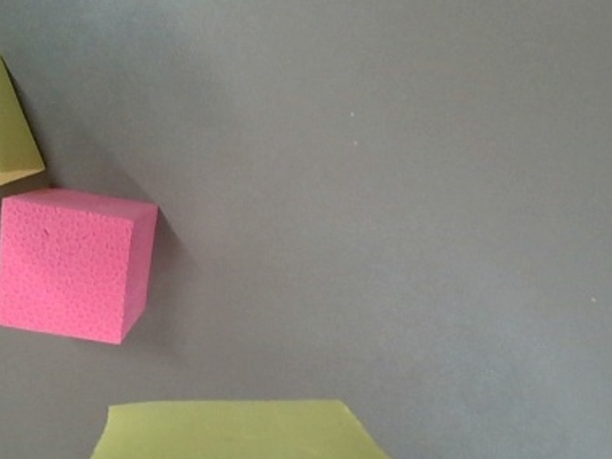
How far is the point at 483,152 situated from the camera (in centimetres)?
34.6

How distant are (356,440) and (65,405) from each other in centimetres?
27.0

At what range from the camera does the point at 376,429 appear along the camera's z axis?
367mm

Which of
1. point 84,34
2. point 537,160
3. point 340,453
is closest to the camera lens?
point 340,453

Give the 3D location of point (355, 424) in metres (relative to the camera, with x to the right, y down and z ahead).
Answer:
(0.012, 0.046, 0.145)

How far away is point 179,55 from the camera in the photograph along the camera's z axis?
32.8cm

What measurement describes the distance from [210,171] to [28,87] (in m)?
0.10

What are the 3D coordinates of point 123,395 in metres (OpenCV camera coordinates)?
(-0.107, 0.097, 0.353)

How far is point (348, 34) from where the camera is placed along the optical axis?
332 millimetres

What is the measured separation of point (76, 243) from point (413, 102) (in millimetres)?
186

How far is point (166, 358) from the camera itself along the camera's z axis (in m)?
0.35

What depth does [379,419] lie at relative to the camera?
1.201 feet

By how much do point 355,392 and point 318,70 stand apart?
18.2cm

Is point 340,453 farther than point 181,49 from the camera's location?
No

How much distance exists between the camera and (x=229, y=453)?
4.88 inches

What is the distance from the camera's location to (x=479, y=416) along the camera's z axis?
1.213 ft

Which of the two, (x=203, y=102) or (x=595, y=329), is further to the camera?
(x=595, y=329)
